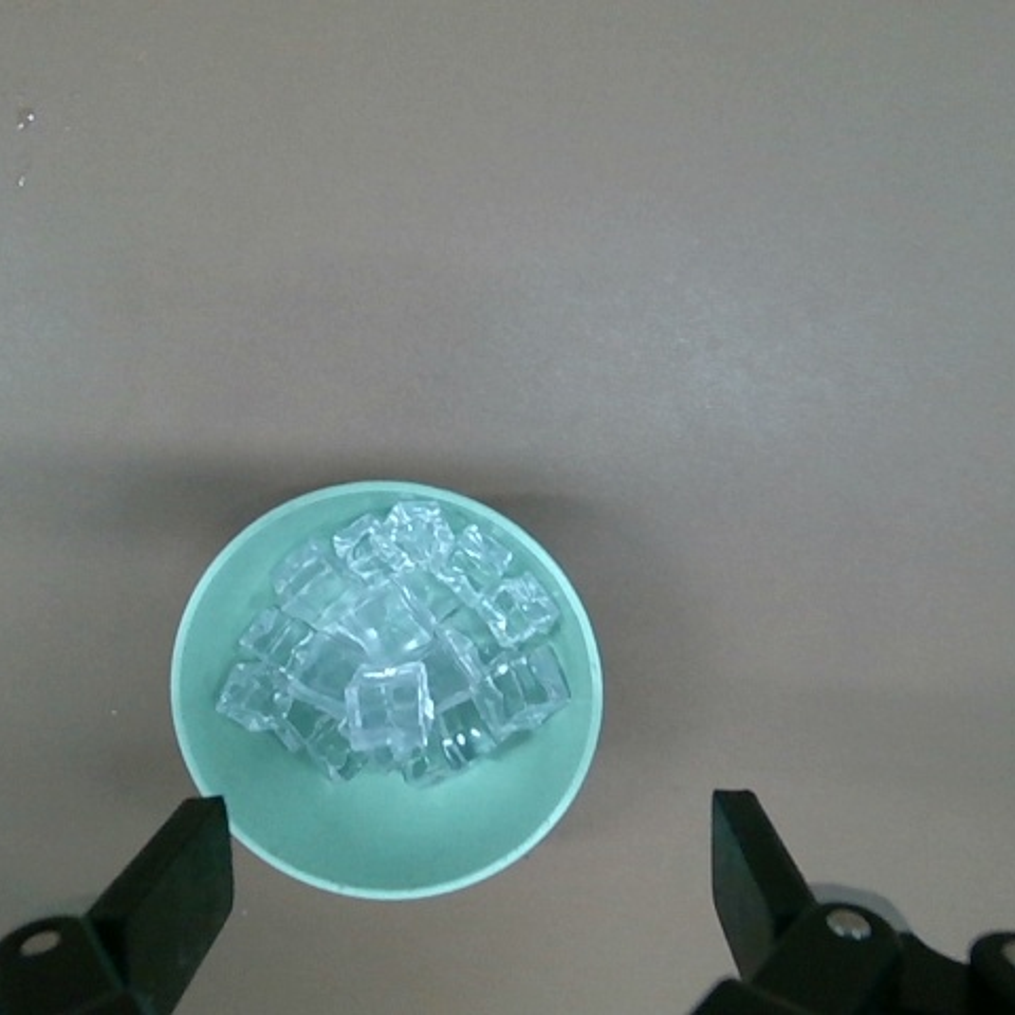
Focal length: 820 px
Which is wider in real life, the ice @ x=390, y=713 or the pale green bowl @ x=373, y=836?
pale green bowl
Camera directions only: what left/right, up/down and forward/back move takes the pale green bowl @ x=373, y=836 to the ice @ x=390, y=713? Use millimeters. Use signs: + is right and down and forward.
(+6, -42, +2)
